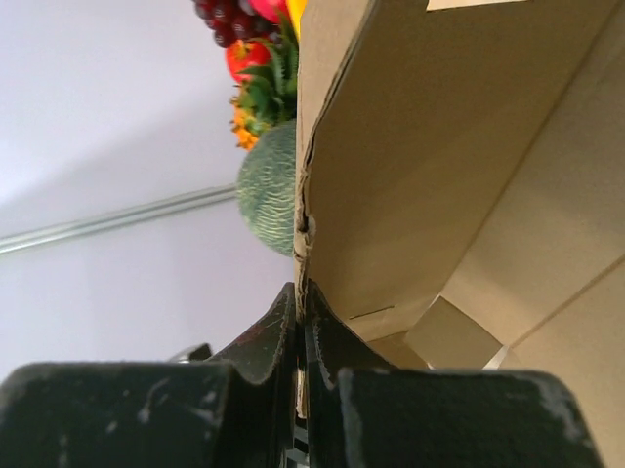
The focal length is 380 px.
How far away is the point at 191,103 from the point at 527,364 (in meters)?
0.623

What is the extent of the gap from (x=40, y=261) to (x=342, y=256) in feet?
2.965

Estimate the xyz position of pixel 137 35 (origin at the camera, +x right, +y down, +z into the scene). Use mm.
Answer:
(-237, -273, 512)

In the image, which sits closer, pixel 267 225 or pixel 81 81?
pixel 267 225

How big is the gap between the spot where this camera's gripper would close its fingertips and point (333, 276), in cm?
3.0

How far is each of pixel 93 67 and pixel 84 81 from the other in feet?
0.099

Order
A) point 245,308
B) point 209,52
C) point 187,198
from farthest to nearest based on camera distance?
point 187,198, point 245,308, point 209,52

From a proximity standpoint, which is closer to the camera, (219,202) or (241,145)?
(241,145)

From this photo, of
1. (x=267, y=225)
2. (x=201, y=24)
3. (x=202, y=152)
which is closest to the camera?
(x=267, y=225)

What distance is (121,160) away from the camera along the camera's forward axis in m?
0.723

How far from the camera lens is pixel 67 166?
2.272 feet

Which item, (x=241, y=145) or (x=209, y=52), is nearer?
(x=241, y=145)

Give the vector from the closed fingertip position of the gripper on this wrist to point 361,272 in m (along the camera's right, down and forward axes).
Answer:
(0.027, -0.003, 0.034)

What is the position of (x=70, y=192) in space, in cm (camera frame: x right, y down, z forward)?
(-48.5, -9.0, 76.1)

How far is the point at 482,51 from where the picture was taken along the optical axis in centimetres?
10.8

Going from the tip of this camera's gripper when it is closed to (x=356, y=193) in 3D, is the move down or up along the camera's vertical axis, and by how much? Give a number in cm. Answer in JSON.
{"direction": "up", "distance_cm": 3.6}

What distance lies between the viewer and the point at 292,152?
280 millimetres

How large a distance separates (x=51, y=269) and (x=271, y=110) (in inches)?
29.33

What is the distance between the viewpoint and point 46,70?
20.33 inches

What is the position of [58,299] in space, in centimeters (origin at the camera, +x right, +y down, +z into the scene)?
(-54.1, 13.4, 80.6)

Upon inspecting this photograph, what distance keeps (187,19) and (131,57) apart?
99 mm

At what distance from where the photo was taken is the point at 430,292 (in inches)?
8.96

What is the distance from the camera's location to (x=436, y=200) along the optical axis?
15.9 cm

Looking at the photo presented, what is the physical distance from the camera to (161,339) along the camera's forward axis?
79.7 cm

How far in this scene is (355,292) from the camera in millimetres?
195

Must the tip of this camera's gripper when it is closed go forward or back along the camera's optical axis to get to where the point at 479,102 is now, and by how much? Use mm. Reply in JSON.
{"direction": "back", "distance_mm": 26}

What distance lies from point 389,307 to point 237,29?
29.3cm
